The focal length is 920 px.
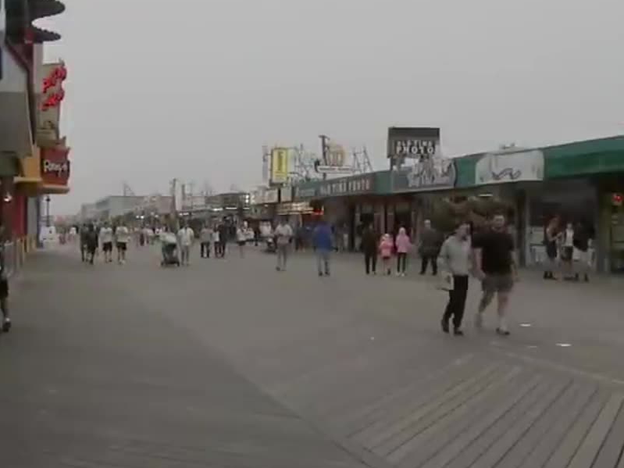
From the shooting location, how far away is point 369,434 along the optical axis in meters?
6.62

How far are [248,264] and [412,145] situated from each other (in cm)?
1795

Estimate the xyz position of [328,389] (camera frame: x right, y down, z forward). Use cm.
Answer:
(15, 142, 837)

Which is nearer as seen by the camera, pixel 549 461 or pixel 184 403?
pixel 549 461

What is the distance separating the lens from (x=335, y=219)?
49.7 meters

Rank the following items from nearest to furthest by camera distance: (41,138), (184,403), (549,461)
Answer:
1. (549,461)
2. (184,403)
3. (41,138)

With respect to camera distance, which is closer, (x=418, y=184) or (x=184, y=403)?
(x=184, y=403)

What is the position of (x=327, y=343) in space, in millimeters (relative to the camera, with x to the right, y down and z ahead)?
(194, 1354, 11374)

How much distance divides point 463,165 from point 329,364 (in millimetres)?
22652

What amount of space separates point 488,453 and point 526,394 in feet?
6.68

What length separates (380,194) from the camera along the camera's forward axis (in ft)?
133

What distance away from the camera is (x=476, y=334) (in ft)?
39.6

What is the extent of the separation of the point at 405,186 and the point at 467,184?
5.29 m

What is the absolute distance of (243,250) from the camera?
44148 mm

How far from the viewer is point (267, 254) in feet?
139

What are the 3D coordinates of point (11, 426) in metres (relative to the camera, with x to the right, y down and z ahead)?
(-2.22, 1.42, 6.78)

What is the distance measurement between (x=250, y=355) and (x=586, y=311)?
7070mm

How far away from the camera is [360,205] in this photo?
152 feet

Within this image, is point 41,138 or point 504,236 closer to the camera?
point 504,236

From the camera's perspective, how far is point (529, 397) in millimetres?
7881

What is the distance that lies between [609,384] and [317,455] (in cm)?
355

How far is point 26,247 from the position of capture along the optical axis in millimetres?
39992

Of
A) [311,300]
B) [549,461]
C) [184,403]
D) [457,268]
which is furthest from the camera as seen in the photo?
[311,300]
